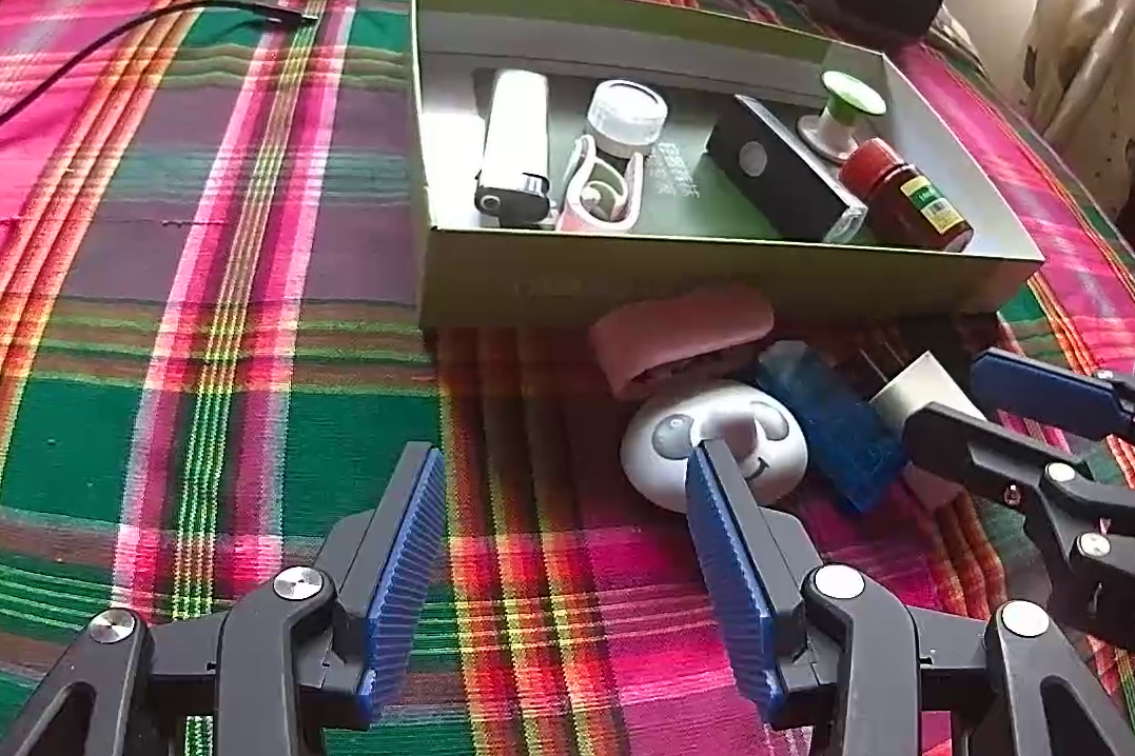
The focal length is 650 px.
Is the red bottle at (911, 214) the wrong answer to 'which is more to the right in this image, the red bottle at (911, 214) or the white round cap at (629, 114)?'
no
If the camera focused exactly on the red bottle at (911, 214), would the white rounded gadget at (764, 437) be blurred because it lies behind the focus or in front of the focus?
in front of the focus
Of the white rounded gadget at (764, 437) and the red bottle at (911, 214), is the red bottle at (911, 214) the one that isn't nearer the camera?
yes
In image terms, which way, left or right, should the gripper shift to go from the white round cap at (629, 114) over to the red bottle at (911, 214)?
right
